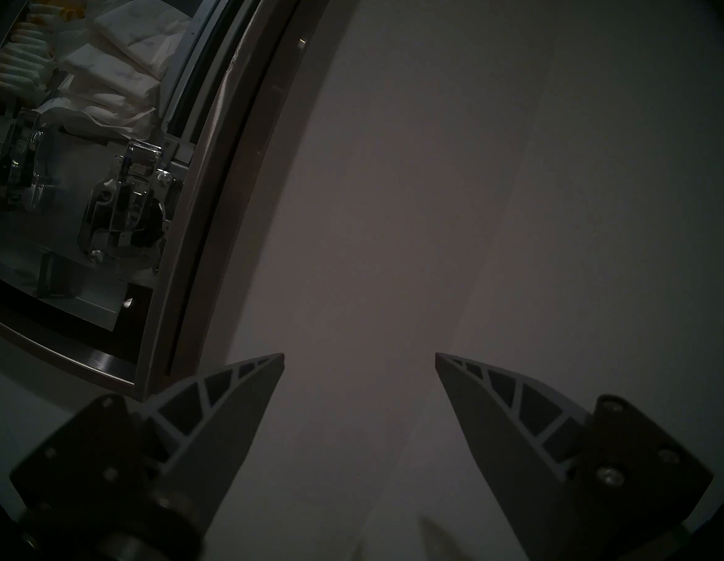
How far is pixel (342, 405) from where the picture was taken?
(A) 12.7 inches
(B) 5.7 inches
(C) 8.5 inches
(A) 12.7 inches
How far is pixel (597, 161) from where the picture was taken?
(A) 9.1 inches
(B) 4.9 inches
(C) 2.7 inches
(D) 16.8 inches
(A) 9.1 inches
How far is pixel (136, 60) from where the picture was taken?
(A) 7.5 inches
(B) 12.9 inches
(A) 7.5 inches
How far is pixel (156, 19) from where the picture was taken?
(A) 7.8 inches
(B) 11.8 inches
(A) 7.8 inches
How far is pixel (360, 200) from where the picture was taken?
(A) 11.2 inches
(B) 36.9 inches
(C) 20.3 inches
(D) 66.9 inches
(A) 11.2 inches
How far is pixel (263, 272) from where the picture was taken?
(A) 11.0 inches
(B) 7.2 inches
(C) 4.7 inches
(A) 11.0 inches
